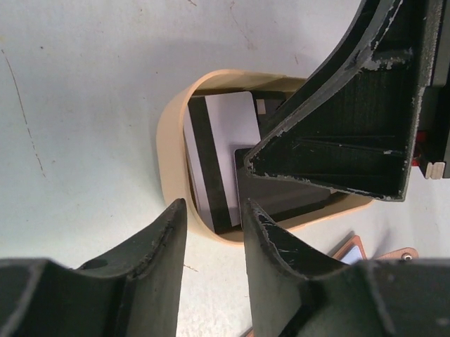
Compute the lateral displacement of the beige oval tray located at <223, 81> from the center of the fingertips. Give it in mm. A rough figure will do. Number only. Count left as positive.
-5
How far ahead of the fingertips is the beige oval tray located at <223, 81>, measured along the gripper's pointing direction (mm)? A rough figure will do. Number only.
77
